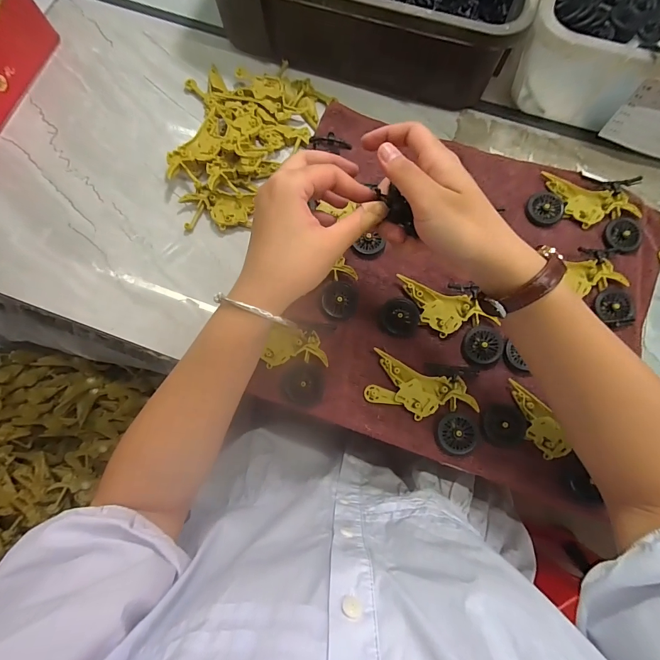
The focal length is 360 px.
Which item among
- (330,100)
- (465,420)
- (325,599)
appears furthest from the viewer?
(330,100)

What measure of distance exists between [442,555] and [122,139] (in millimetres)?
515

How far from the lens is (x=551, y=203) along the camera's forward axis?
380mm

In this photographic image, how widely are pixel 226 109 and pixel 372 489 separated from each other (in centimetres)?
45.4

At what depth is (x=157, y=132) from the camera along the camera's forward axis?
41.3 centimetres

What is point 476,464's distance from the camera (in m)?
0.33

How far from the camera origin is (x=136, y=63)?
43.7cm

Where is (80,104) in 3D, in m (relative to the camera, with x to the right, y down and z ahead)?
(-0.293, -0.266, 0.420)

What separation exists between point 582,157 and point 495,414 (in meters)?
0.32

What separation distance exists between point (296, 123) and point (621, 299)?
393 millimetres

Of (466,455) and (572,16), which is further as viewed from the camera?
(572,16)

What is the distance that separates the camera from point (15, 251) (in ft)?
1.22

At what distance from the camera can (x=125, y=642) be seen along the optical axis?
172 millimetres

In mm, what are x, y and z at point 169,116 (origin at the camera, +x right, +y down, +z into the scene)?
(-189, -251, 420)

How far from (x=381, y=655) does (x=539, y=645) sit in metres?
0.08

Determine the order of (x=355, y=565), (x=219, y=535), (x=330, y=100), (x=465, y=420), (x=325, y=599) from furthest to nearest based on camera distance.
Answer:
(x=330, y=100), (x=465, y=420), (x=219, y=535), (x=355, y=565), (x=325, y=599)

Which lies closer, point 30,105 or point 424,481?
point 424,481

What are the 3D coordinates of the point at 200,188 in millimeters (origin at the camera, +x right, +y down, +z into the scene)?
(-139, -152, 383)

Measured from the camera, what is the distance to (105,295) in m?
0.37

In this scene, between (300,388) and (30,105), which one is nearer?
(300,388)

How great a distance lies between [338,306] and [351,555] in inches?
8.22

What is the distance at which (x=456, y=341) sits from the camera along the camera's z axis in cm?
35.0

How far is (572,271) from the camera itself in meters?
0.37
